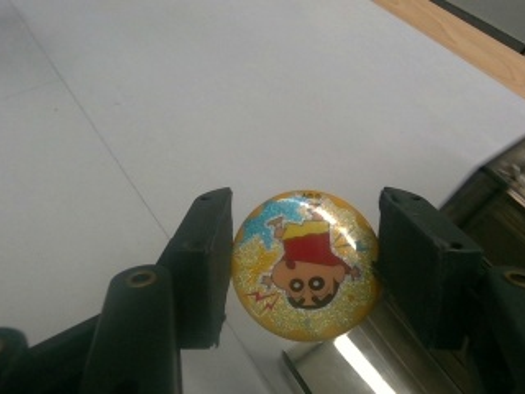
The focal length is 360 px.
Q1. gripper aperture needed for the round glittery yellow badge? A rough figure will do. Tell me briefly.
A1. The estimated width of the round glittery yellow badge is 0.03 meters.

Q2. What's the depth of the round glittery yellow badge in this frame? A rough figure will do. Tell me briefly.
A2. In this image, the depth of the round glittery yellow badge is roughly 0.09 meters.

